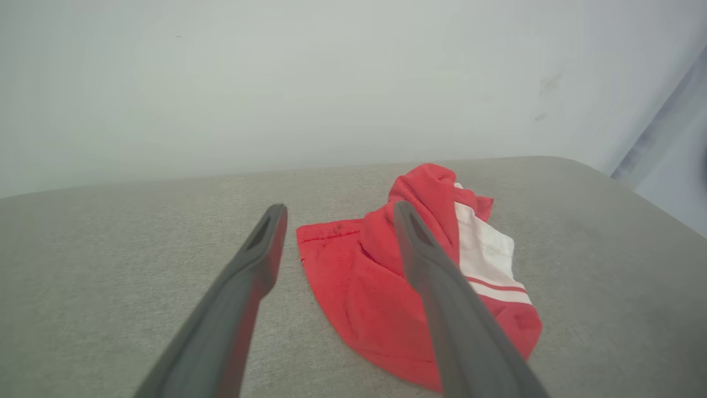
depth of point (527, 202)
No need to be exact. Around 0.40 m.
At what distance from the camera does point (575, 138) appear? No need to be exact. About 0.81 m.
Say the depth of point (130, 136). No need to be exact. About 0.51 m from the camera.
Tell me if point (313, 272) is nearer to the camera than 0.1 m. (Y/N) N.
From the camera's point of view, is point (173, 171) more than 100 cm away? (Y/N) N.
